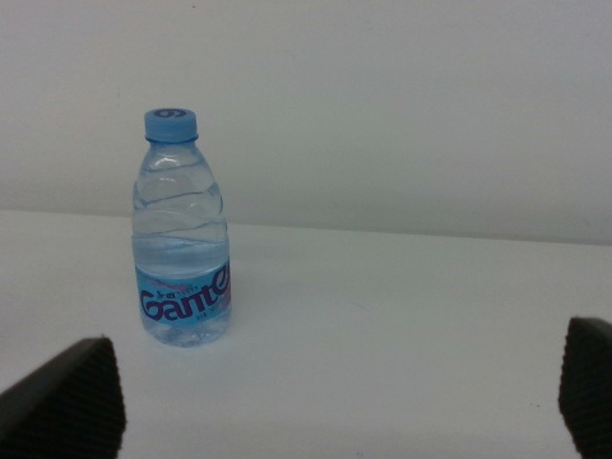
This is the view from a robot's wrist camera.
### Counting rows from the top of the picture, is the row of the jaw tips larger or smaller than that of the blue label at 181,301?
larger

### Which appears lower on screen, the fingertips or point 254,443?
point 254,443

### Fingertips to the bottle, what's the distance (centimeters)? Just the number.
29.4

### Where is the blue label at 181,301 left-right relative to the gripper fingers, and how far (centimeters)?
10.4 left

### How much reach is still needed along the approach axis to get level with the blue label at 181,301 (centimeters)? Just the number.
26.4

